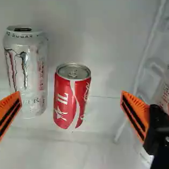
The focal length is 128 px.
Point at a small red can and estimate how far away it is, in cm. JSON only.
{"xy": [72, 96], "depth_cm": 18.7}
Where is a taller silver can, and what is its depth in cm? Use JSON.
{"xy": [25, 72], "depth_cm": 18.7}
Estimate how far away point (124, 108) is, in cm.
17.1
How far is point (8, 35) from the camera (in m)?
0.174
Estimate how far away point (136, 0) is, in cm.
23.7
